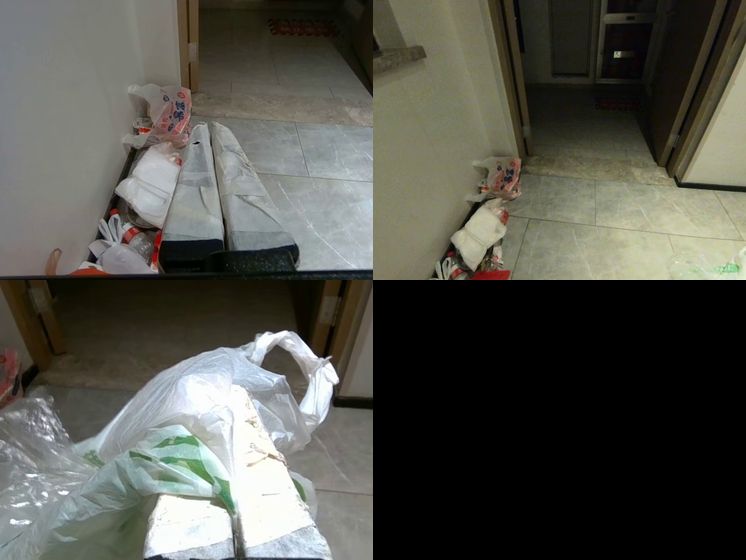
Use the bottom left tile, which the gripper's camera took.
> Of point (184, 283) and point (37, 353), which is a longer way from the camera?
Point (184, 283).
> what is distance between point (37, 353) and point (184, 283)
1.0 m.
> How far away from the viewer does point (292, 280) sit?
2.0 m.
> camera to point (243, 319) distance pls
1.7 m.
> What distance is point (140, 311) from the camera at?
1.8 m.
> At what distance from the camera does point (92, 347) appear?
1.6 m.
